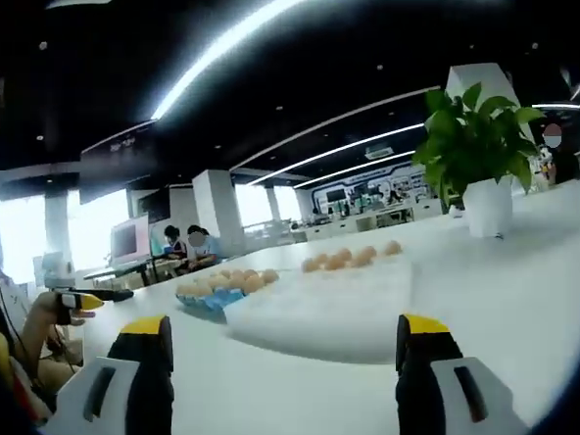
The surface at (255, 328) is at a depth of 0.23 m.
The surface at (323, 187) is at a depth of 5.87 m.
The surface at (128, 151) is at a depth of 0.81 m.
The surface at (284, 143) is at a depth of 4.32 m.
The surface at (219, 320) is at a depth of 0.31 m.
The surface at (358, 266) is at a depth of 0.33 m.
